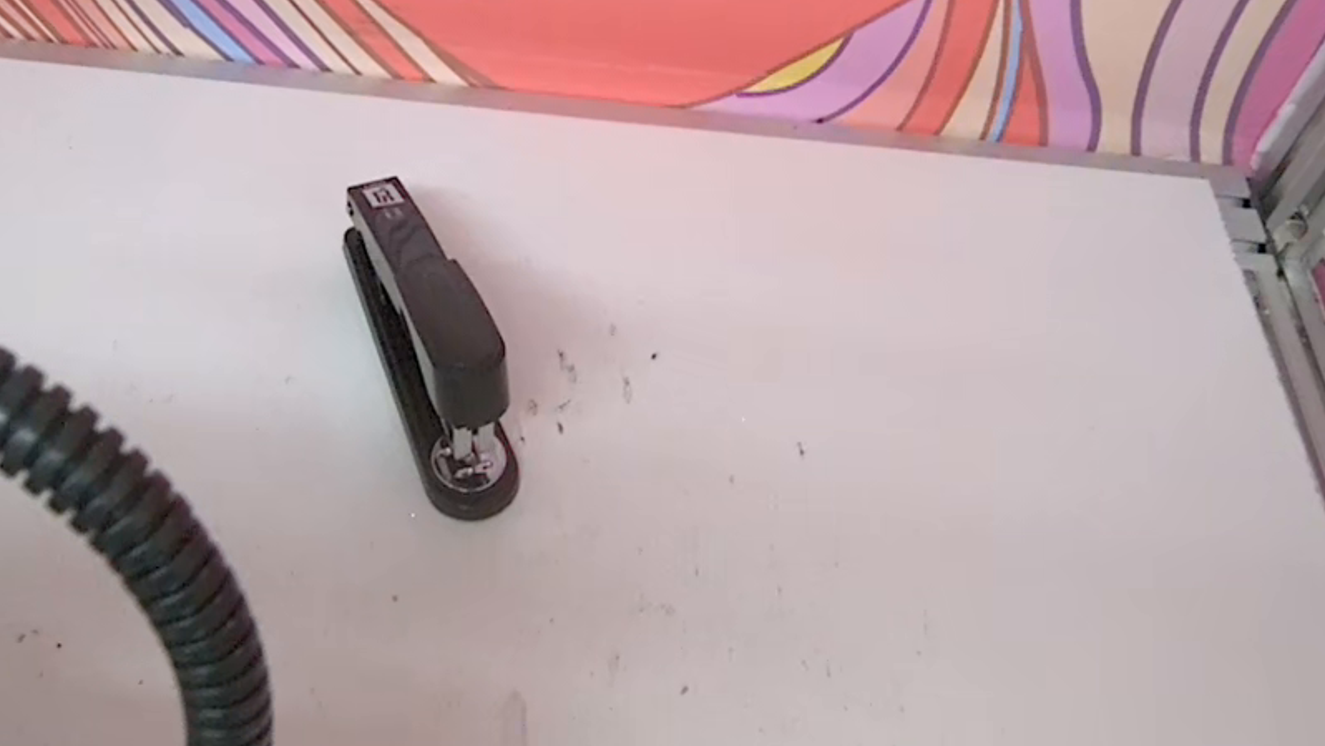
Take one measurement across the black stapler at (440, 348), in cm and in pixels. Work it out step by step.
True size ≈ 14.6 cm
Opposite edges: (384, 180), (496, 514)
Size in pixels = √((496 - 384)² + (514 - 180)²) = 352 px
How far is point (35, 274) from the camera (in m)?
0.502
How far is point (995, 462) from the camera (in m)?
0.448
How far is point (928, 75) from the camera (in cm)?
56.9
